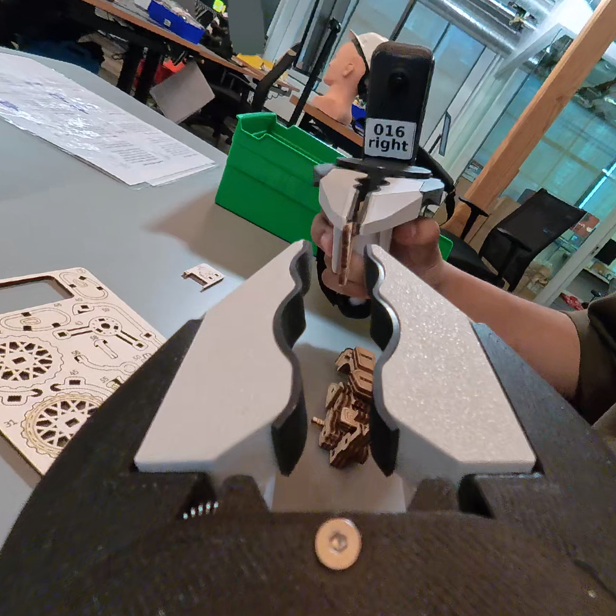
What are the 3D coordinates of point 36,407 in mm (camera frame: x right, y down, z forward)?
(-113, 40, 179)

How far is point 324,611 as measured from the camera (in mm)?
47

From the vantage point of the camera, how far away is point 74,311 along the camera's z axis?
0.752 ft

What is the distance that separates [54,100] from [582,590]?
0.61m

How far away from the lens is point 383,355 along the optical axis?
89 millimetres

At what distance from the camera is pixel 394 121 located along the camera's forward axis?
0.913ft

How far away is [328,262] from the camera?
289mm

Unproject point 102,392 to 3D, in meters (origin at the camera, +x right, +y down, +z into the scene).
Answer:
(-0.096, 0.039, 0.198)

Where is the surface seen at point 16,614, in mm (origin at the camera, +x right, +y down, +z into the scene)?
(-35, 37, 54)

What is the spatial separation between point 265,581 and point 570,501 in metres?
0.05

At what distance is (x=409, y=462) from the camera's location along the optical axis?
7.2 cm

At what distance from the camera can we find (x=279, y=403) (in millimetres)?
76

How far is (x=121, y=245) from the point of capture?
0.994 feet

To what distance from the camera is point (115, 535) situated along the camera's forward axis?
0.06 metres
